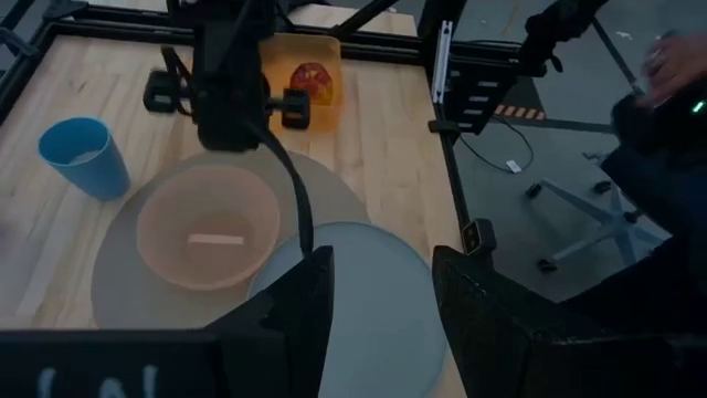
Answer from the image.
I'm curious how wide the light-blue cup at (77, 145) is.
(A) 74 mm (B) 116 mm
A
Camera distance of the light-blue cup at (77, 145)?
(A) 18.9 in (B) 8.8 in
A
